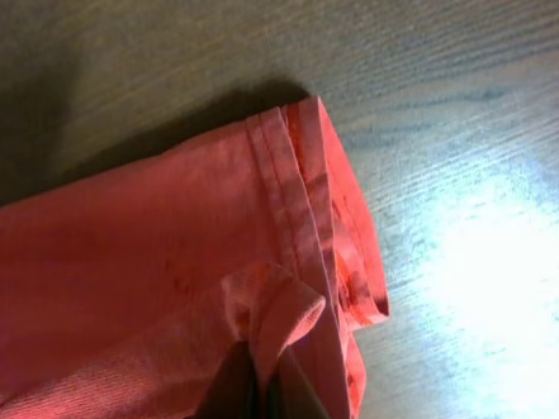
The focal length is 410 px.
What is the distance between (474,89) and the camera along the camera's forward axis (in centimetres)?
18.7

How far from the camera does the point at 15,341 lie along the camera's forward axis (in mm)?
185

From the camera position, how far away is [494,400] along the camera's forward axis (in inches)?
9.98

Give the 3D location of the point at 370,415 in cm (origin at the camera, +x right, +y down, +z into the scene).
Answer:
(5.5, 12.5, 24.9)

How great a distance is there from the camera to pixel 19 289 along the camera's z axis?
18.4 cm

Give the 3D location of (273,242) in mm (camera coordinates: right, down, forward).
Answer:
(-3, 14, 169)

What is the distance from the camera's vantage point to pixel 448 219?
208 mm

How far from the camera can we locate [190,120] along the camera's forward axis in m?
0.180

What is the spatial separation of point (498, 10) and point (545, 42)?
1.05 inches

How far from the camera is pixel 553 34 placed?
18.3 centimetres

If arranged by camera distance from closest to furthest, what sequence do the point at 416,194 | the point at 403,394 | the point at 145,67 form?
the point at 145,67, the point at 416,194, the point at 403,394

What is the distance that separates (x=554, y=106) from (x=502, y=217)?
0.056m

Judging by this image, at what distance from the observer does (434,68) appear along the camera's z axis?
0.599 ft

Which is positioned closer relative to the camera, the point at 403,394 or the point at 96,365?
the point at 96,365

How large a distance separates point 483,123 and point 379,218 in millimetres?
64

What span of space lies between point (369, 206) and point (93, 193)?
0.421 feet

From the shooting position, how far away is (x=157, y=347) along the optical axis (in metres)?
0.177

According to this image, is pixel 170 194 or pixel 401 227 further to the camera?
pixel 401 227

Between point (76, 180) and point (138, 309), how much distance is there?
6.5 cm

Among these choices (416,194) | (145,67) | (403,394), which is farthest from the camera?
(403,394)

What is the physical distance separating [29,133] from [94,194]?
0.126ft

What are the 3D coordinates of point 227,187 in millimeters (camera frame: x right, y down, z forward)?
(-22, -9, 172)
